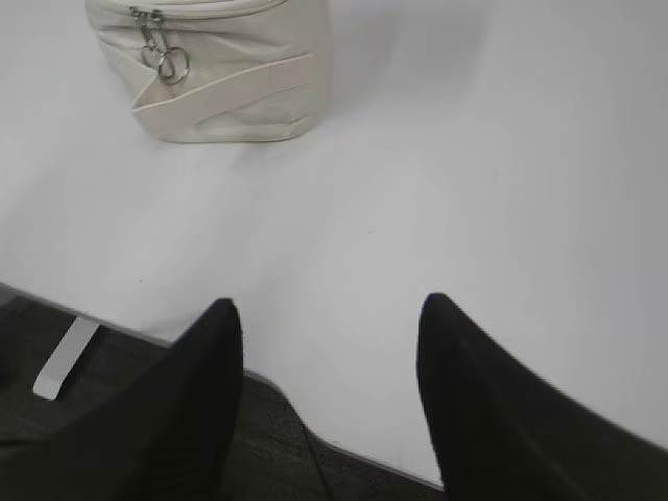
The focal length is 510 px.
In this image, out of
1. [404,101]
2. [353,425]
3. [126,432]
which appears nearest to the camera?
[126,432]

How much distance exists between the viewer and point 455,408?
0.306 ft

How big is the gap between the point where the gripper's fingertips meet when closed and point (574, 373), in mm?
268

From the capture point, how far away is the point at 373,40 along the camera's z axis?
1.720 ft

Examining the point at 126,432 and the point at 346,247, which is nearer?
the point at 126,432

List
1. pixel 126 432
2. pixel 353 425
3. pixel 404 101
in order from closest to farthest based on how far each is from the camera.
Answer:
pixel 126 432, pixel 353 425, pixel 404 101

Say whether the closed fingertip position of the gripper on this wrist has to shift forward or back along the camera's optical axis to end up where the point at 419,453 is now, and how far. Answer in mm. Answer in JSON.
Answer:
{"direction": "forward", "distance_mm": 198}

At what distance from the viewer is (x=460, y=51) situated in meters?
0.499

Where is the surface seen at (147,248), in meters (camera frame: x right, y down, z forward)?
(-0.161, 0.015, 0.438)

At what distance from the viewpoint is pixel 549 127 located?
43.5 cm

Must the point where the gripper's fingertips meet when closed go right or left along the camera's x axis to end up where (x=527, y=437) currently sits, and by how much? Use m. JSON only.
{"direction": "right", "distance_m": 0.026}

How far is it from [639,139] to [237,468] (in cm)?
97.3

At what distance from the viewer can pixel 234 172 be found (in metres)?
0.464

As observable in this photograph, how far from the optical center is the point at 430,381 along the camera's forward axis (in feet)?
0.362

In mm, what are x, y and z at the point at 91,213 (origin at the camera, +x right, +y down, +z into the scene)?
(-224, -17, 472)

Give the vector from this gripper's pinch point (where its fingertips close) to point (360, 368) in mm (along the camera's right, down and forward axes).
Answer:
(18, 70, 234)

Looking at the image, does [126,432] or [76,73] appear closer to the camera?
[126,432]

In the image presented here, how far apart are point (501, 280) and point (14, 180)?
467mm

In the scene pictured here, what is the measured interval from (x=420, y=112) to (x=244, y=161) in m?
0.166

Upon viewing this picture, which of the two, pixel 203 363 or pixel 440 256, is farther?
pixel 440 256

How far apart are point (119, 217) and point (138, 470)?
0.438 m

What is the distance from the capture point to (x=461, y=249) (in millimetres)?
386

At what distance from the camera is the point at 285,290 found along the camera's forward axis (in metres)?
0.397

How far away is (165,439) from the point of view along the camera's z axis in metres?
0.070

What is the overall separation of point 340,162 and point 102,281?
224mm

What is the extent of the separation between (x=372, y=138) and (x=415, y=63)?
10.2cm

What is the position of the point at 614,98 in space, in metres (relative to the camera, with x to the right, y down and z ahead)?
(0.238, -0.114, 0.443)
